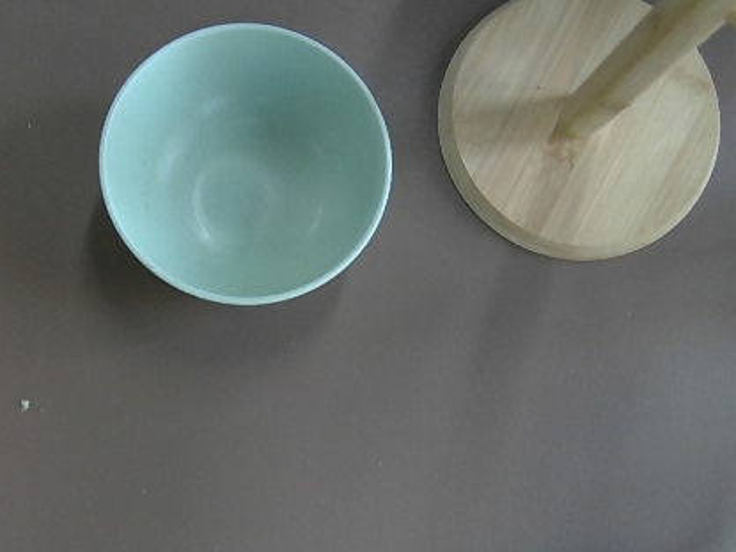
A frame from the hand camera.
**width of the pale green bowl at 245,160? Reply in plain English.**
Approximately 0.132 metres.

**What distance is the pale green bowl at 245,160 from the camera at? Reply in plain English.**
That's 0.424 metres.

